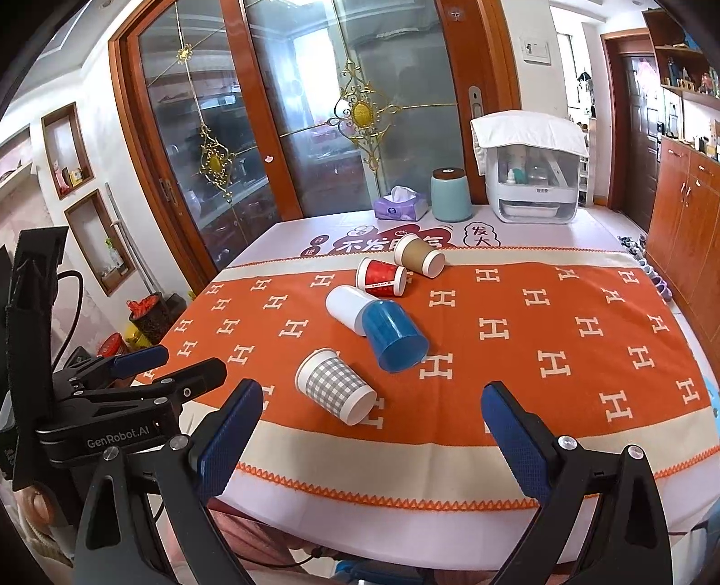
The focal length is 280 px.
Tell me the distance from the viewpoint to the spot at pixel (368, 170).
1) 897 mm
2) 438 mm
1
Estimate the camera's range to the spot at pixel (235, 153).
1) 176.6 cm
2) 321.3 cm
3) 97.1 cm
3
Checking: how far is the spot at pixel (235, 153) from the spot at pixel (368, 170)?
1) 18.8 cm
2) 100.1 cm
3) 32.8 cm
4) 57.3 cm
4
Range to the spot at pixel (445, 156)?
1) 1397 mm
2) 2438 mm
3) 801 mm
3
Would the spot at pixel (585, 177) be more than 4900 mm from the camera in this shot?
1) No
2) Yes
1
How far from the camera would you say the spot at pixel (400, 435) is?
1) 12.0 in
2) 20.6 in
1
